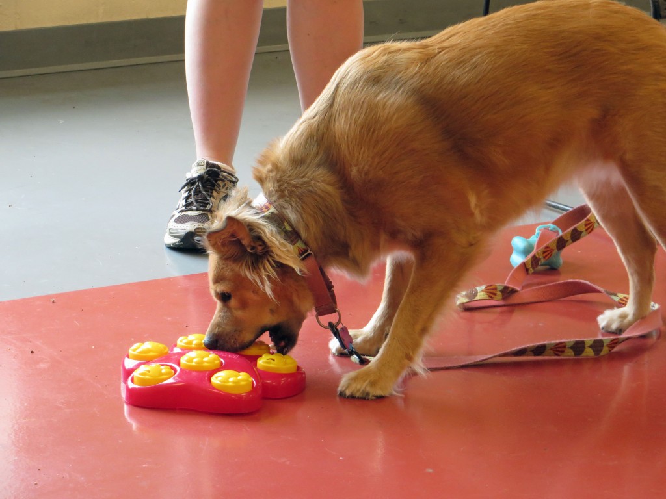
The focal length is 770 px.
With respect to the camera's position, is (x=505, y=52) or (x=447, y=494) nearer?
(x=447, y=494)

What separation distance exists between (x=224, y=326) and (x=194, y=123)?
1.33m

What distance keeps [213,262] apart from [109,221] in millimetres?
1519

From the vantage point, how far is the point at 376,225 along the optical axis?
2.14 metres

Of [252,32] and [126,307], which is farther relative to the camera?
[252,32]

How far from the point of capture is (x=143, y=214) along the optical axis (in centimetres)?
355

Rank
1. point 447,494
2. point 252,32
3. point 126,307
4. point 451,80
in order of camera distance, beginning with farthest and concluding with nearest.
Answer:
point 252,32, point 126,307, point 451,80, point 447,494

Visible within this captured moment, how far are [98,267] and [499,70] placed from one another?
5.65 feet

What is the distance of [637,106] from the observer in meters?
2.13

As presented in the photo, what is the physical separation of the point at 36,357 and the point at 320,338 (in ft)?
2.82

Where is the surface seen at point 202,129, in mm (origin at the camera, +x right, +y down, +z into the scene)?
(-537, -494, 3186)

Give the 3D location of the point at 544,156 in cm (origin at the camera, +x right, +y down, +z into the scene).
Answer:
(61, -27, 224)

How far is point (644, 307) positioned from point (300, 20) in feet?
5.69

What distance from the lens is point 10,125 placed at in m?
4.85

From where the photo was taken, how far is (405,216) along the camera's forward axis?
208 centimetres

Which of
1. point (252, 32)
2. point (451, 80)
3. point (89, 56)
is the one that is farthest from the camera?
point (89, 56)

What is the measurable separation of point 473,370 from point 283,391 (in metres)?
0.57

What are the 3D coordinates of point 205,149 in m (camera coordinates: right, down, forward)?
(-0.53, -0.42, 3.20)

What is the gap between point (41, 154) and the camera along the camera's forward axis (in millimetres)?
4352

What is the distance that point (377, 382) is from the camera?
210 cm

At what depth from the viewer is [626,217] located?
2.56m

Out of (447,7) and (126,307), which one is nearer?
(126,307)

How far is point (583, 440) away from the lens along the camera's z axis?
1843 millimetres
